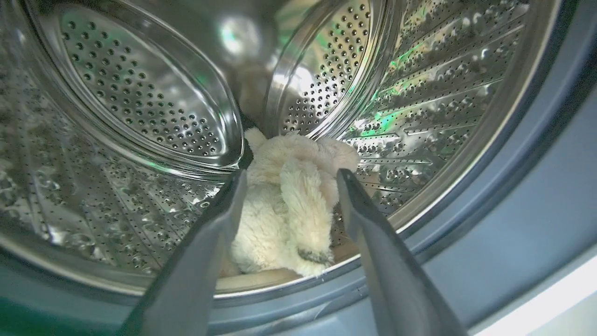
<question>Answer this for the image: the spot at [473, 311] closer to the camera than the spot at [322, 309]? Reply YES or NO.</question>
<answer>YES.</answer>
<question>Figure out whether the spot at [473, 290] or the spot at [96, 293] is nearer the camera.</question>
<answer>spot at [96, 293]</answer>
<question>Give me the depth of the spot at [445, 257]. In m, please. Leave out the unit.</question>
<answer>0.188</answer>
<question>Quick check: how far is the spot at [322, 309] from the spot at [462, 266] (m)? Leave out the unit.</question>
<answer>0.119</answer>
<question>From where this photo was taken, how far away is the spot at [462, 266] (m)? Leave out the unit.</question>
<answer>0.177</answer>
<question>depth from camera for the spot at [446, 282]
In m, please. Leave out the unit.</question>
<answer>0.177</answer>
